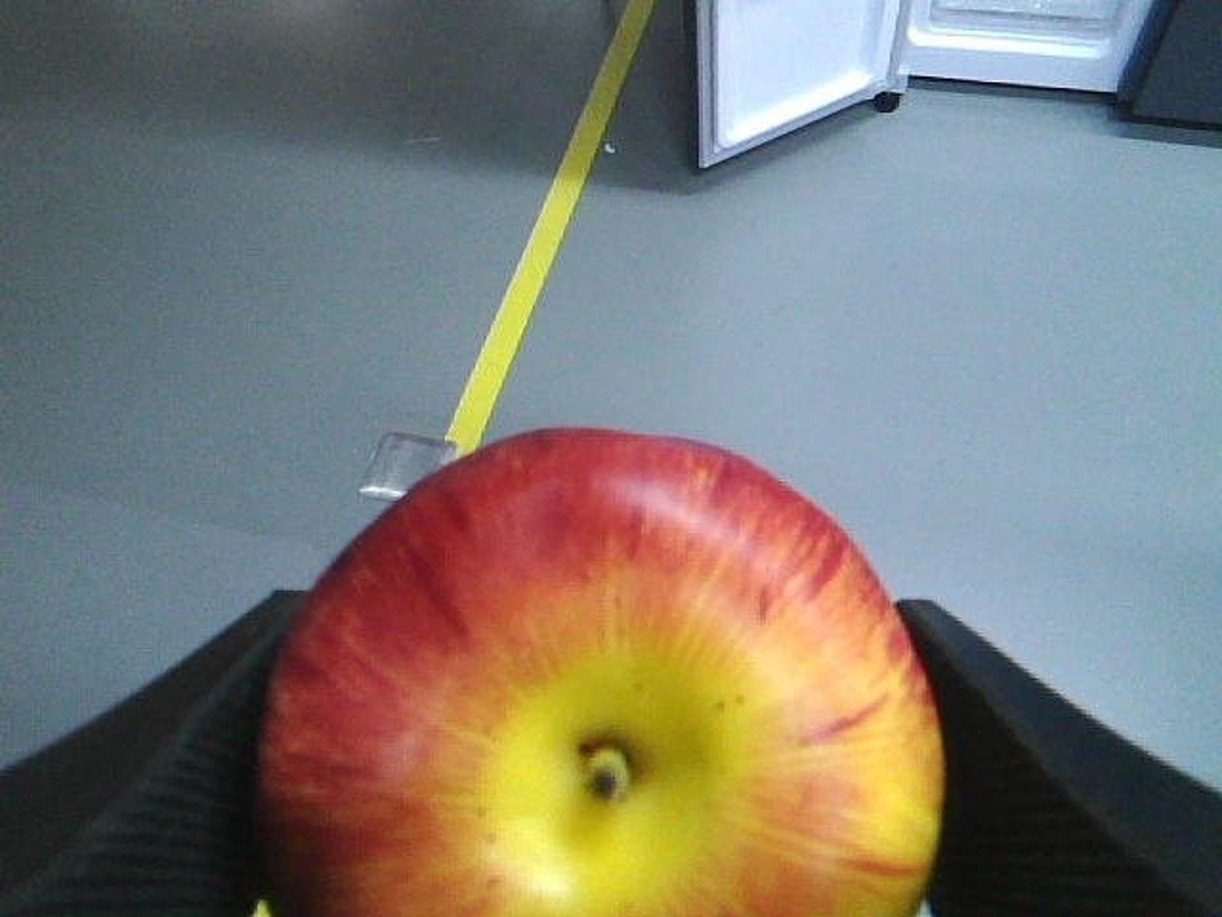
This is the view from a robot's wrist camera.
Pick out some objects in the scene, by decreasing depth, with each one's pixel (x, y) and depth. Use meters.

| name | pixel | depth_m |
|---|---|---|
| white refrigerator | [768, 69] | 1.479 |
| clear plastic piece | [400, 461] | 1.397 |

